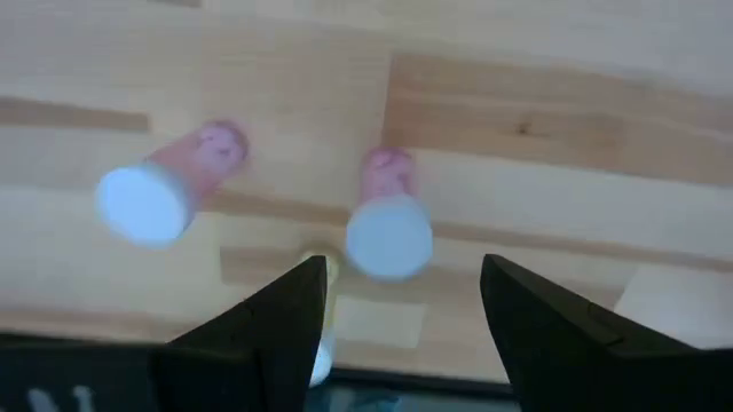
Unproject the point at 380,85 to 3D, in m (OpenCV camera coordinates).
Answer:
(0.004, -0.048, 0.146)

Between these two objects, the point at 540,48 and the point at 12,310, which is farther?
the point at 12,310

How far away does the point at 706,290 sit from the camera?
0.191m

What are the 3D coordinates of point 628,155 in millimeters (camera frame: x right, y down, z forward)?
(110, -22, 157)

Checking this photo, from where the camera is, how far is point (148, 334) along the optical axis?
22.0cm

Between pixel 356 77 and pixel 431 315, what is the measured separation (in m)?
0.132

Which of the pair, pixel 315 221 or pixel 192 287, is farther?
pixel 192 287

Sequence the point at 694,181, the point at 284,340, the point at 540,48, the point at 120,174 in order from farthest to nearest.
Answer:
the point at 694,181, the point at 540,48, the point at 120,174, the point at 284,340

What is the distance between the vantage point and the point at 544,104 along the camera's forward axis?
148 mm

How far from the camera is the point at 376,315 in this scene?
0.677 ft

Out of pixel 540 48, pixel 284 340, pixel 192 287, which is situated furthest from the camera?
pixel 192 287

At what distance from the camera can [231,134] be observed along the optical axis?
0.151 metres

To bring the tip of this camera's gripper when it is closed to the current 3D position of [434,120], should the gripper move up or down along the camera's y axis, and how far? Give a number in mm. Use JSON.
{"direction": "up", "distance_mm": 54}

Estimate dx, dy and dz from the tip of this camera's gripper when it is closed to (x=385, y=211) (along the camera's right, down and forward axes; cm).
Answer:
(-0.6, -1.7, -0.1)

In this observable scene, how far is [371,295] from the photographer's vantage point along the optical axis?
0.655ft

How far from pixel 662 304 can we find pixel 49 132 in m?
0.310

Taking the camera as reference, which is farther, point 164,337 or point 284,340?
point 164,337

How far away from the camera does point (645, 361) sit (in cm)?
5.0

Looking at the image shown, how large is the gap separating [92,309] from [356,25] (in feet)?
0.703

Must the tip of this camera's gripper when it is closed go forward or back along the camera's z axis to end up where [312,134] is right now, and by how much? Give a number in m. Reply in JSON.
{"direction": "forward", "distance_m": 0.047}

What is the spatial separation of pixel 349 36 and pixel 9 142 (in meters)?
0.157

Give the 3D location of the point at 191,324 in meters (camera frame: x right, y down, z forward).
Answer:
(-0.104, 0.068, 0.215)

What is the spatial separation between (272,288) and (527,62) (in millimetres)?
124

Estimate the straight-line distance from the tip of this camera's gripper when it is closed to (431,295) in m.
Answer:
0.097

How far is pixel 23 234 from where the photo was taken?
7.38 inches

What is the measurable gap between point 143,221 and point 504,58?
0.136 m

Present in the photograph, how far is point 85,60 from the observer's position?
0.144 m
